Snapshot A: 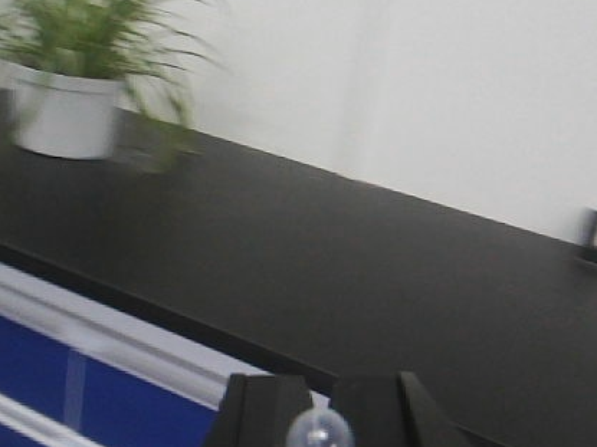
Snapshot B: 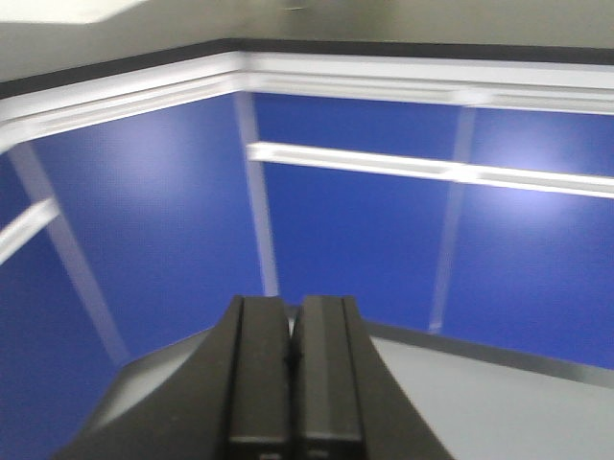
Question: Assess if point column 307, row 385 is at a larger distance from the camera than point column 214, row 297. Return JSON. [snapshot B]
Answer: {"result": false}

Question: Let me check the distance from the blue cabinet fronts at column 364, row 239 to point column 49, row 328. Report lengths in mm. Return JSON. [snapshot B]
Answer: {"result_mm": 614}

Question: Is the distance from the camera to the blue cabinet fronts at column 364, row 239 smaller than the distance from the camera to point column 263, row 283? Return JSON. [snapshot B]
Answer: {"result": true}

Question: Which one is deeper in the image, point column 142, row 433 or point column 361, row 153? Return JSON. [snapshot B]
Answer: {"result": "point column 361, row 153"}

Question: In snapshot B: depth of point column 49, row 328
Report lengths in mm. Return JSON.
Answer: {"result_mm": 851}

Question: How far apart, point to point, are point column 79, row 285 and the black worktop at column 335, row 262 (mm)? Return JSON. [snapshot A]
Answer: {"result_mm": 320}

